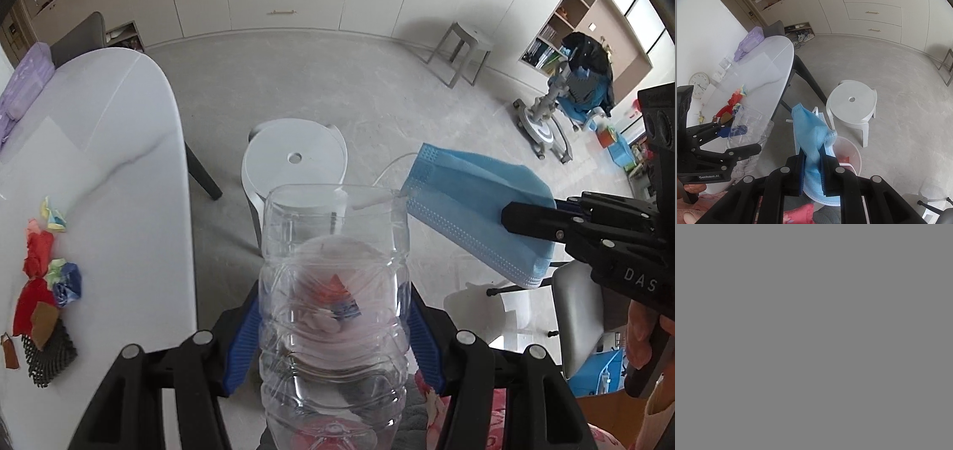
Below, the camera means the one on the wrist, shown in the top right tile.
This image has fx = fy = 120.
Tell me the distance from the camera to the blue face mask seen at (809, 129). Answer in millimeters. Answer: 119
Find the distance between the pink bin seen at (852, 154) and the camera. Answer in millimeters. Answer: 493
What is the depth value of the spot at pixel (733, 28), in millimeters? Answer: 779
